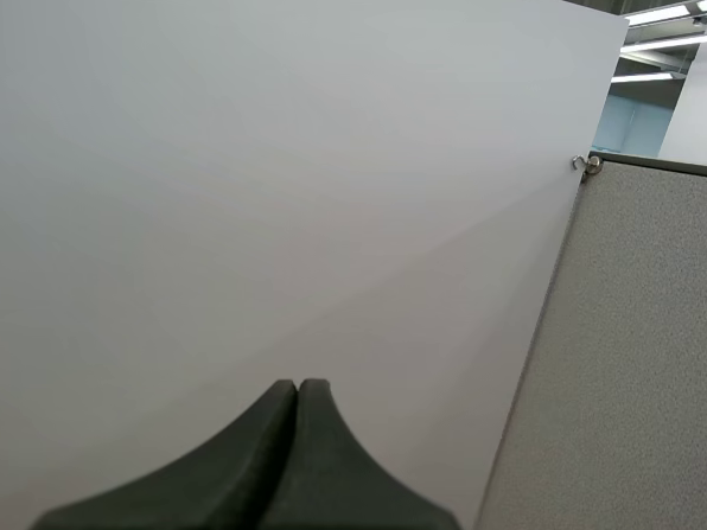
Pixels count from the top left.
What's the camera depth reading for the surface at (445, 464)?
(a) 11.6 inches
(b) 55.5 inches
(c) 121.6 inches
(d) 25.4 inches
d
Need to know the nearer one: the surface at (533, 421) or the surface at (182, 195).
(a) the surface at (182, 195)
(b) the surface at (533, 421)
a
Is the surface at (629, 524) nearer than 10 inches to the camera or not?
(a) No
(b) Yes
a
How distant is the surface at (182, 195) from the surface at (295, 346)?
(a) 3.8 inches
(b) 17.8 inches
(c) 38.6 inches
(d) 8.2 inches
d
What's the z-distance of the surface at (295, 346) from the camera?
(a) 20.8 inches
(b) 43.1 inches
a
